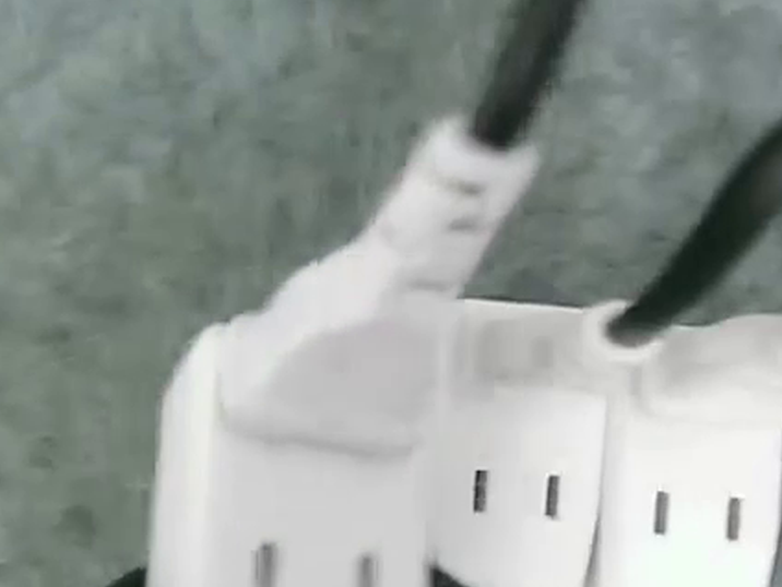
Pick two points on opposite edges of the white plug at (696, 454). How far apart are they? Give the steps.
True size ≈ 2.9 cm
Edge pixels: (610, 417), (781, 491)
Size in pixels = √((781 - 610)² + (491 - 417)²) = 186 px
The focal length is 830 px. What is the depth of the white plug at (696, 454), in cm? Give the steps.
Depth = focal length × true size / size in pixels = 830 × 2.9 / 186 = 12.9 cm
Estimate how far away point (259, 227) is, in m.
0.153
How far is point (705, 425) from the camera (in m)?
0.132
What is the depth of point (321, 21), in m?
0.151
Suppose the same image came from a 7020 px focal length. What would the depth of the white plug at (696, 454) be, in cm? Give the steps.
Depth = focal length × true size / size in pixels = 7020 × 2.9 / 186 = 109.5 cm
